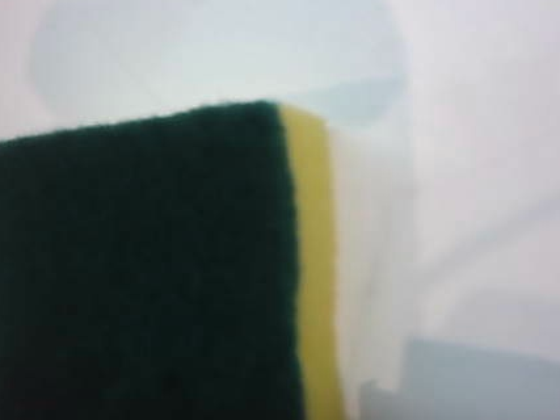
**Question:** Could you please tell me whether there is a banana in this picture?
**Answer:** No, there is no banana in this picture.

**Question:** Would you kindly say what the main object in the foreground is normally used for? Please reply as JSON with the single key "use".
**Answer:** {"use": "scrubbing and cleaning dishes or surfaces"}

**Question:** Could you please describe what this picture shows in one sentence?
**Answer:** The picture shows a blurry close-up of a sponge with a dark green scouring side and a yellow layer, against a pale whitish background with faint bluish-grey areas.

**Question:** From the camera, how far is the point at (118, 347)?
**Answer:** 4.5 inches

